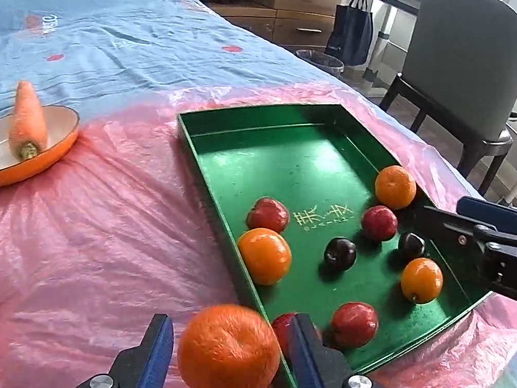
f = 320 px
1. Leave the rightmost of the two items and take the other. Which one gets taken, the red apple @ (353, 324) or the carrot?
the carrot
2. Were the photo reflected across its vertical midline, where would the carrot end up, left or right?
right
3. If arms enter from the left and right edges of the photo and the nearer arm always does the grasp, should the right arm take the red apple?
yes
